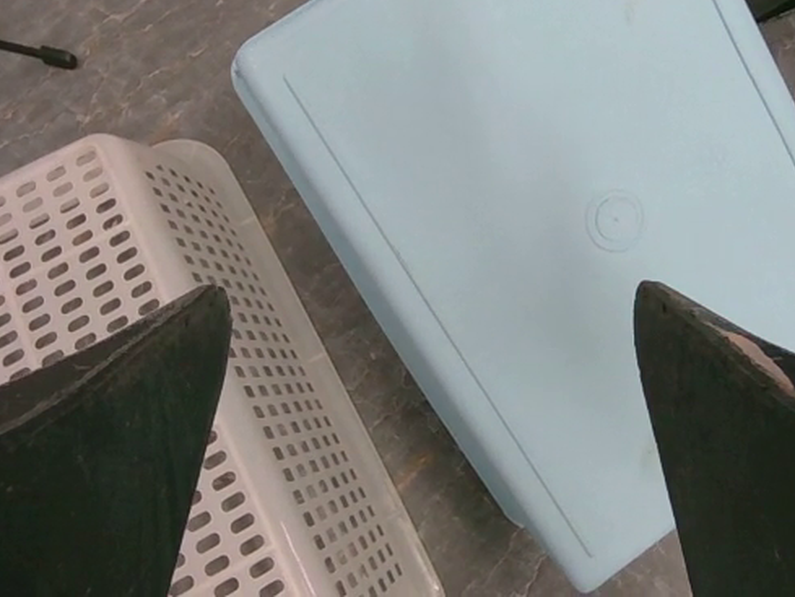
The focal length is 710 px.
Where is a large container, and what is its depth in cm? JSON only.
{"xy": [519, 101], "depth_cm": 27.3}
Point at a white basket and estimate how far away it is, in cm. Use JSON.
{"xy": [12, 278], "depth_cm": 32.6}
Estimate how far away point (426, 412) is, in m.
0.400
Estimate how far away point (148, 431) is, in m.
0.106
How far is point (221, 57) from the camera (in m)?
0.482
